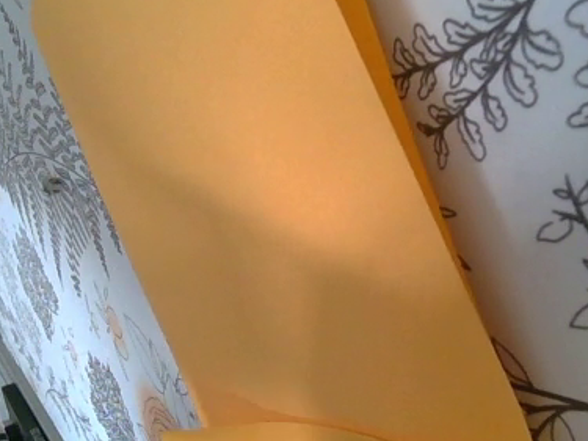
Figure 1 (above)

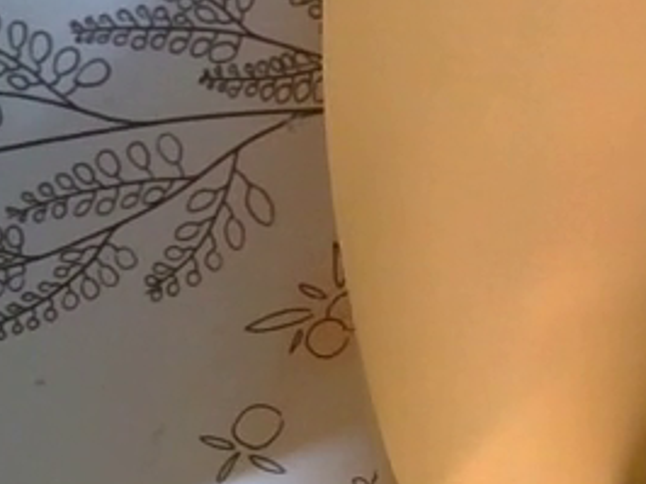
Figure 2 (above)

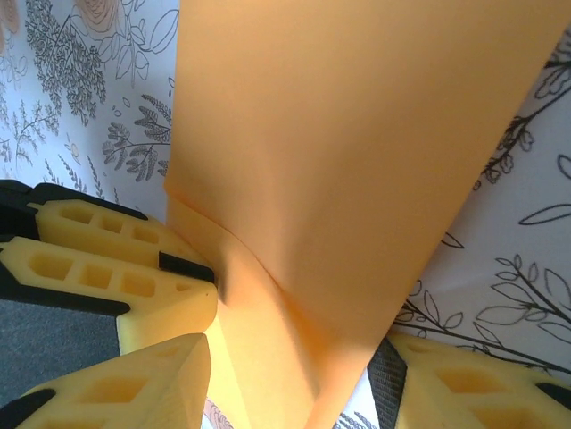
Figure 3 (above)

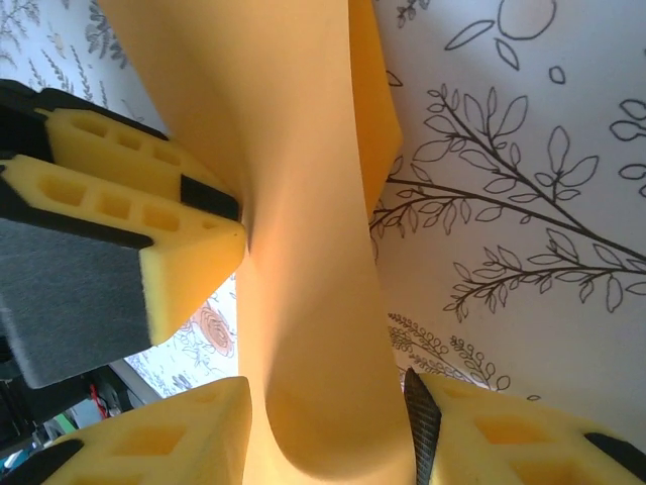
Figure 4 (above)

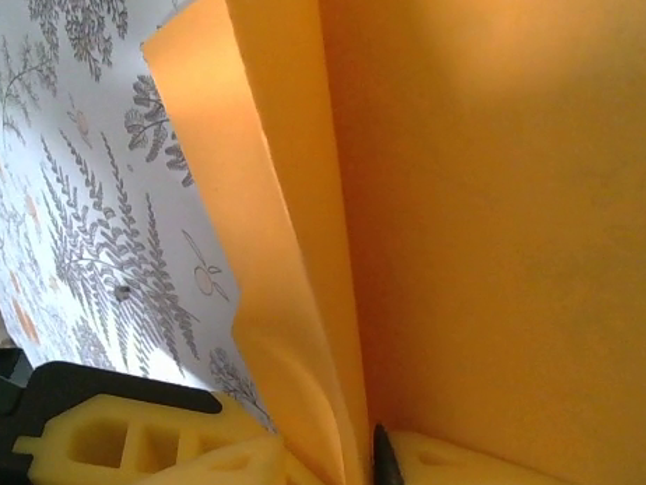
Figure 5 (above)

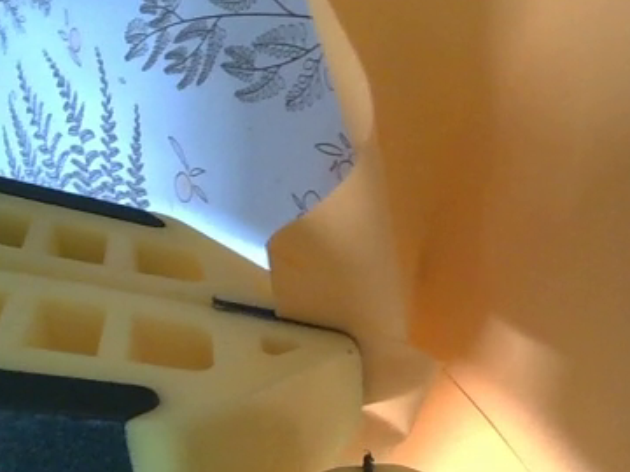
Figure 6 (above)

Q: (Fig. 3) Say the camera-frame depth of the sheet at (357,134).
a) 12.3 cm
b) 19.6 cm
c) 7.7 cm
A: c)
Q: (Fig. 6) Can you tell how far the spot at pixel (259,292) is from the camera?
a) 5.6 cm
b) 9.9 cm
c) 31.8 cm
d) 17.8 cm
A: b)
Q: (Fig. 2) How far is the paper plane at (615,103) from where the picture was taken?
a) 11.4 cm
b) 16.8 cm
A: a)
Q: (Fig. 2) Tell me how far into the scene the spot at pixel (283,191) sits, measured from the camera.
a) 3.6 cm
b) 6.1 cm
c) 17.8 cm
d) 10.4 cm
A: d)
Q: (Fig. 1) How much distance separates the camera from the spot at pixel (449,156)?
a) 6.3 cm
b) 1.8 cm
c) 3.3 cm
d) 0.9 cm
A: a)
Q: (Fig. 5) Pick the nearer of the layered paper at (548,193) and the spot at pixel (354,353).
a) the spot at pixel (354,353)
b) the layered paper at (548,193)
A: b)
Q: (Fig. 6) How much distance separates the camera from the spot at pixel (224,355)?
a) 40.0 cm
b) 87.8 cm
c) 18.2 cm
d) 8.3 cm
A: d)
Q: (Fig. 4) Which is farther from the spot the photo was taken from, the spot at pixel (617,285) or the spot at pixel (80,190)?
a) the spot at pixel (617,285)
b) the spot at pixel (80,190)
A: b)
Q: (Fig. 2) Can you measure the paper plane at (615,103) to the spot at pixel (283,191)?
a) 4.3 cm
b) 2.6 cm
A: a)
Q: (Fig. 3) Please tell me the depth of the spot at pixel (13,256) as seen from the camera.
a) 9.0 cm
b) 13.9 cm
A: a)
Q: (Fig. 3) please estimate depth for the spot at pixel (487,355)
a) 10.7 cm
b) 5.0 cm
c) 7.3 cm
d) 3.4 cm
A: c)
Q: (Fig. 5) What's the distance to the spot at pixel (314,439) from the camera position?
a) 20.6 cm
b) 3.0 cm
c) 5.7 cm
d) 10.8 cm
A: d)
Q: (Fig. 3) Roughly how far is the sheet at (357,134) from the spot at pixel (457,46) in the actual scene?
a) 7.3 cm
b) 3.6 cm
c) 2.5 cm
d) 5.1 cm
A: c)
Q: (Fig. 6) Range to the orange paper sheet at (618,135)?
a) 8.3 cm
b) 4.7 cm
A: a)
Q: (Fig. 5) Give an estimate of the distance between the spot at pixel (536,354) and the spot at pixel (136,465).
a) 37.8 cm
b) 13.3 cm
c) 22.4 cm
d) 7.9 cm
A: d)
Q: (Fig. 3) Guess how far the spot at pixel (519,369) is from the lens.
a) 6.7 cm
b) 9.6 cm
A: a)
